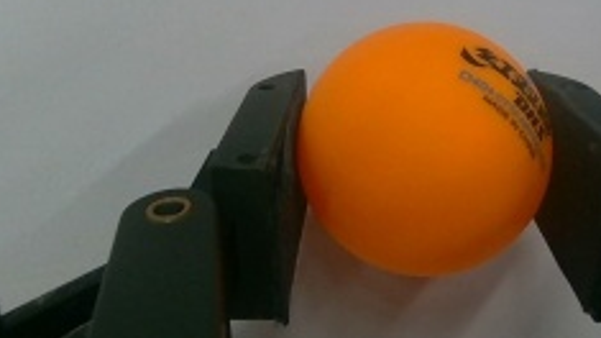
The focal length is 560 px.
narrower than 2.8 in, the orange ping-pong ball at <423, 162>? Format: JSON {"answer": true}
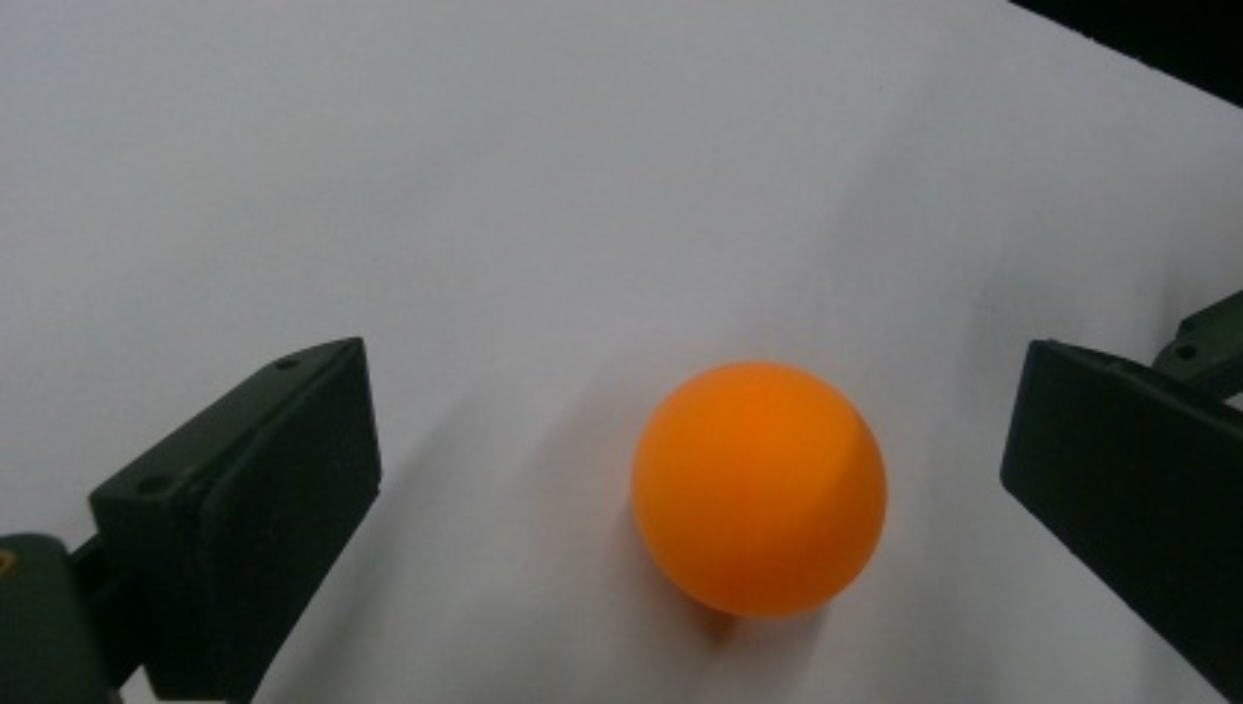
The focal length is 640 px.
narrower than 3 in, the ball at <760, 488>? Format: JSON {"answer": true}
